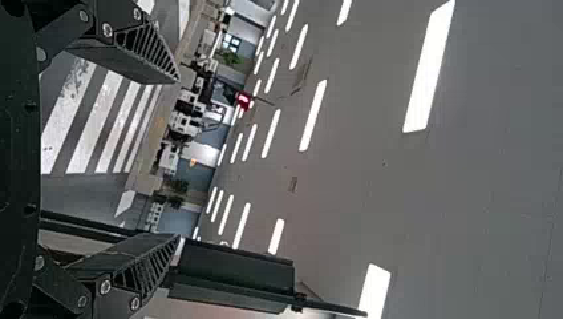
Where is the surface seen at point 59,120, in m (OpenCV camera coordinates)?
(-1.763, -0.298, 2.250)

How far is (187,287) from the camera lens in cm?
151.2

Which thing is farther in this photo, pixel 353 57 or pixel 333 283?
pixel 353 57

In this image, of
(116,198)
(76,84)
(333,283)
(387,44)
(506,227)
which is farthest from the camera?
(116,198)

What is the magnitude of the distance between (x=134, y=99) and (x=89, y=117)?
4.876 ft

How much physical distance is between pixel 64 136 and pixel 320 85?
368.9 centimetres

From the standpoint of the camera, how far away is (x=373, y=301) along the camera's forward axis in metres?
2.245

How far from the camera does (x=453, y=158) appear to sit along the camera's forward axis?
2001mm

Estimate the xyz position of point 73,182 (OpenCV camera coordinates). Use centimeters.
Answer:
(-220.1, 26.1, 300.7)

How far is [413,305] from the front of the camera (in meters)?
1.910

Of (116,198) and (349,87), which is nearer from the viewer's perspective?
(349,87)

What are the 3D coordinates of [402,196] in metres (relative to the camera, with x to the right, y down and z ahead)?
(0.984, 0.310, 2.336)

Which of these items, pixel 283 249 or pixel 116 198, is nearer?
pixel 283 249

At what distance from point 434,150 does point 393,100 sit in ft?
2.855

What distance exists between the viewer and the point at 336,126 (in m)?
3.849

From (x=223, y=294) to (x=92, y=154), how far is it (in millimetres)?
2630

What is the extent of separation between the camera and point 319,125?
4.399 meters

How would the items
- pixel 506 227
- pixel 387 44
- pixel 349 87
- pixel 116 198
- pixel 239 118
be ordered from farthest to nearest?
pixel 239 118 → pixel 116 198 → pixel 349 87 → pixel 387 44 → pixel 506 227

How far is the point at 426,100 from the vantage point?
7.997ft

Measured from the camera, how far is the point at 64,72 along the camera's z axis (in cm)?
208.6

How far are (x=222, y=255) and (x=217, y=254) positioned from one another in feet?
0.107

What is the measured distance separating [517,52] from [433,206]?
1.126 metres

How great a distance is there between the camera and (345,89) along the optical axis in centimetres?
396.1
